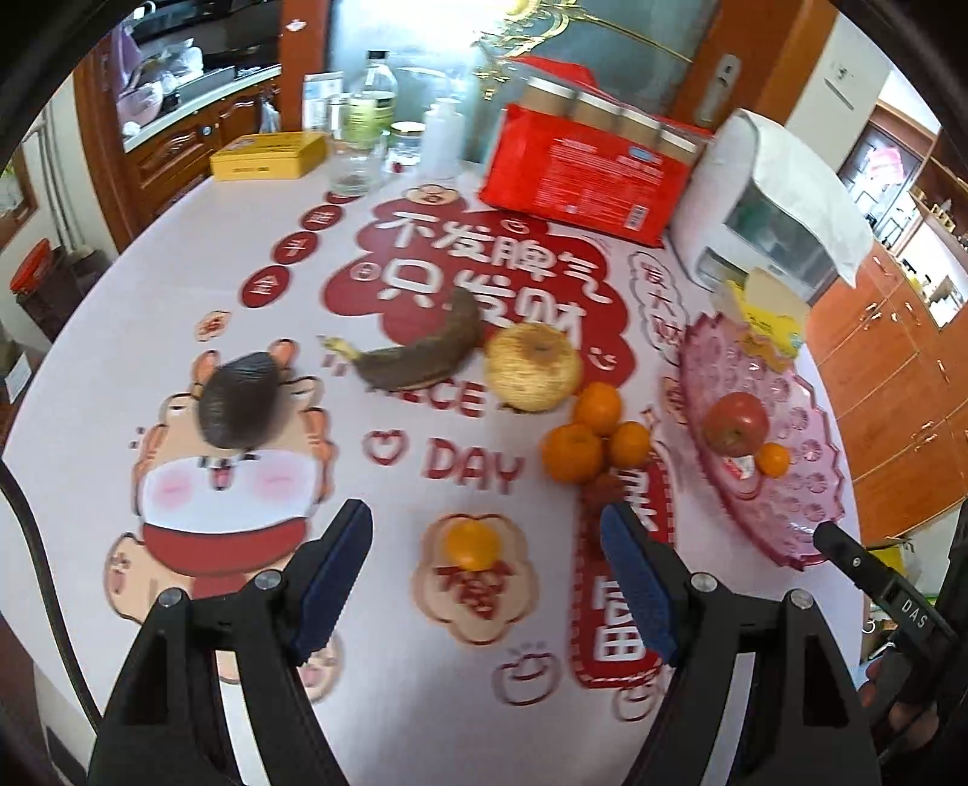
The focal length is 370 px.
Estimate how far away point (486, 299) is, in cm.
36.1
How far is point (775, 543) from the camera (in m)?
0.234
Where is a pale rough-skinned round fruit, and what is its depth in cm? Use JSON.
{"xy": [532, 367], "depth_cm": 25.8}
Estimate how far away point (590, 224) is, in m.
0.466
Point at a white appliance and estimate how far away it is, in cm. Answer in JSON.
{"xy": [761, 200], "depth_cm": 33.1}
